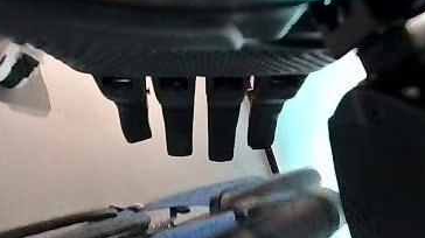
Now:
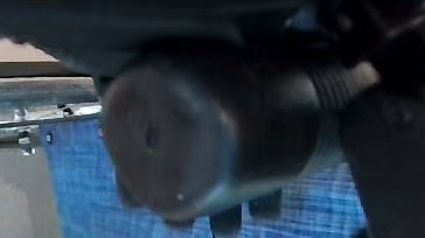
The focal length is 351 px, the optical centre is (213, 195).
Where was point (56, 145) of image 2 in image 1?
out of view
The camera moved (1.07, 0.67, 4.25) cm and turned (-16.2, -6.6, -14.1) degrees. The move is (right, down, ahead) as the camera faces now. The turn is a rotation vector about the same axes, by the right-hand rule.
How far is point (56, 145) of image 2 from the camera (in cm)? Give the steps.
Same point in image 1: out of view, so can't triangulate
Depth ≈ 31.9 cm
